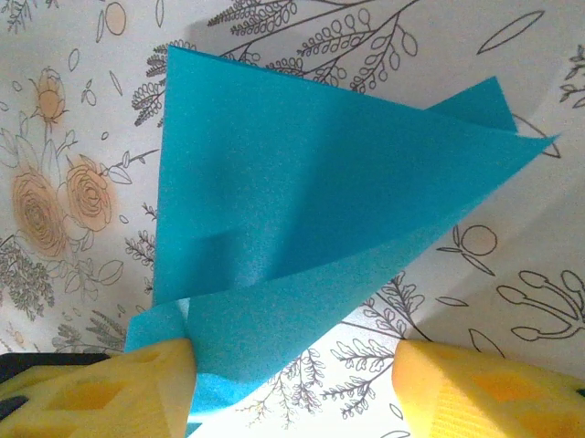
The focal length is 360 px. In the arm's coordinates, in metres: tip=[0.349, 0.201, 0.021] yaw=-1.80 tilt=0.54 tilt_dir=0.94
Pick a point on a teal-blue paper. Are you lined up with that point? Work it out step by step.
Teal-blue paper: at (305, 189)
Going straight down, the gripper lands at: (307, 345)
Error right in the picture ≈ 0.000 m
Error up in the picture ≈ 0.042 m
Picture right, in the arm's axes = (cos(yaw), sin(yaw)) = (cos(-1.80), sin(-1.80)) = (-0.227, -0.974)
Picture up, in the arm's axes = (-sin(yaw), cos(yaw)) = (0.974, -0.227)
Move = error right * picture right + error up * picture up = 0.000 * (-0.227, -0.974) + 0.042 * (0.974, -0.227) = (0.041, -0.010) m
Goal = tip + move = (0.349, 0.201) + (0.041, -0.010) = (0.390, 0.191) m
Distance to move = sqrt(0.041^2 + (-0.010)^2) = 0.042 m
Lined up (within 0.02 m)? 0.042 >= 0.02, so no
